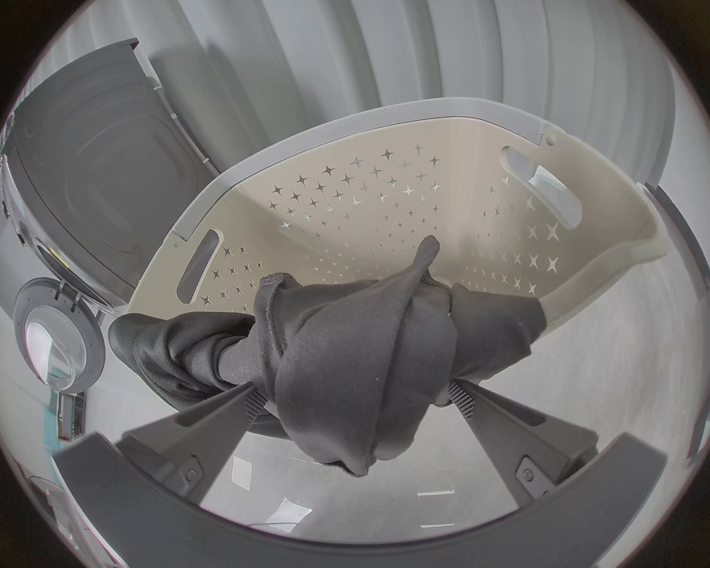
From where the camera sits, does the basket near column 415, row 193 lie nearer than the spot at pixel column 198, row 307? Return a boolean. False
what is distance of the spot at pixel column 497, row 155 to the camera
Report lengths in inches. Maybe 6.1 in.
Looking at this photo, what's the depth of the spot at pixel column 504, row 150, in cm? About 14.2 cm.
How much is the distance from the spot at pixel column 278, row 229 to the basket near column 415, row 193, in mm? Approximately 223 mm.
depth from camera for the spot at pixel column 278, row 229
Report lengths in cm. 30.0 cm from the camera.
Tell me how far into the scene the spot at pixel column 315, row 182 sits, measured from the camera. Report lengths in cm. Approximately 24.6 cm.
